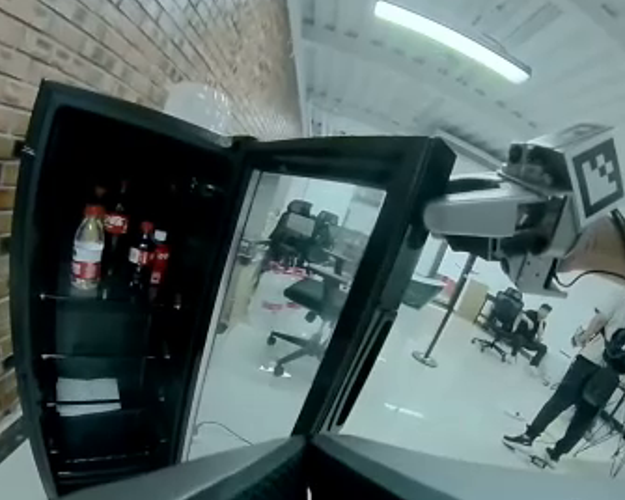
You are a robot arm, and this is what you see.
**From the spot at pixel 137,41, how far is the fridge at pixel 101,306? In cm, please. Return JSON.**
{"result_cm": 83.9}

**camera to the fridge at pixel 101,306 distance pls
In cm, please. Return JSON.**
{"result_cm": 58.4}

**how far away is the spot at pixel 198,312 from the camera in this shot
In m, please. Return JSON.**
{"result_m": 0.529}

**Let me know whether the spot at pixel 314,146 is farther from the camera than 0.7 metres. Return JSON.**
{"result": false}

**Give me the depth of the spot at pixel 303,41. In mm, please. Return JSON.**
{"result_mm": 2718}

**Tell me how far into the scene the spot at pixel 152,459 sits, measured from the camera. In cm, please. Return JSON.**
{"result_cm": 69.2}

